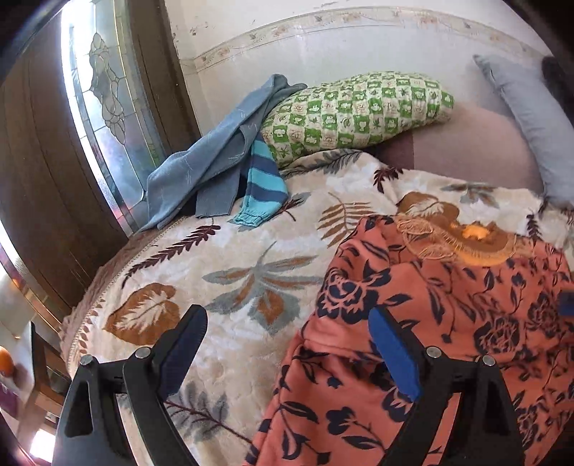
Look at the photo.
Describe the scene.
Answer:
A couch or bed is covered with a cream leaf-print fabric, with a reddish floral cloth spread over the right side. Several pillows rest along the back, and blue cloths hang over the left corner. A tall patterned glass panel stands at the left, and dark gripper fingers show along the bottom.
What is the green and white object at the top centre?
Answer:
It is a patterned pillow.
Is the leaf-print blanket at (233, 272) less than 0.1 meters away from where the picture was taken? Write 1 for yes and 0 for no.
Answer:
0
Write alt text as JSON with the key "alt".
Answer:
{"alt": "A seat covered in leaf-print and reddish floral fabrics, with pillows along the back and blue cloths draped at the left corner"}
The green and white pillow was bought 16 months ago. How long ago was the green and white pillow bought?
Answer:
16 months ago
